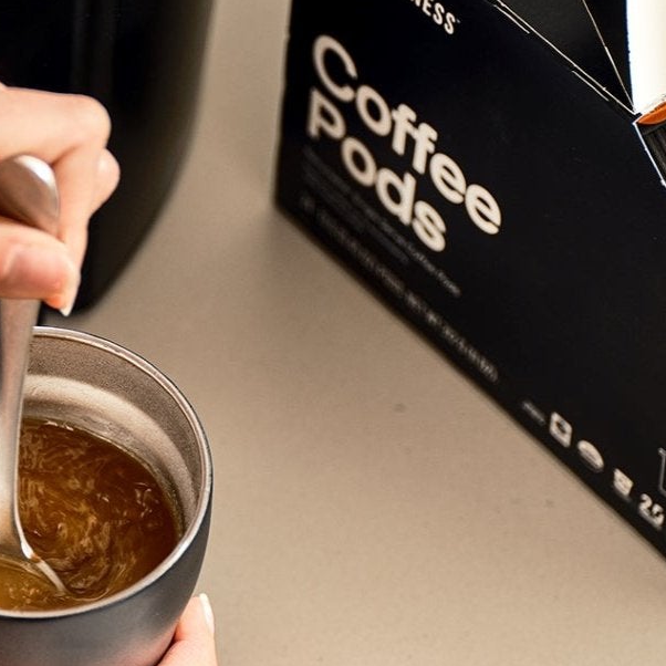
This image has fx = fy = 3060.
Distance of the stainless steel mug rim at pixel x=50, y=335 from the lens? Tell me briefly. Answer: Approximately 726 millimetres.
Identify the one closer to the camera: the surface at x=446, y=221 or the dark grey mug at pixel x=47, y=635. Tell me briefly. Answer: The closer one is the dark grey mug at pixel x=47, y=635.
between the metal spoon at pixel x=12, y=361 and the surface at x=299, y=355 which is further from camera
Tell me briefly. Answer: The surface at x=299, y=355 is deeper.
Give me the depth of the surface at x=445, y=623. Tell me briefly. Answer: The surface at x=445, y=623 sits about 834 millimetres away.
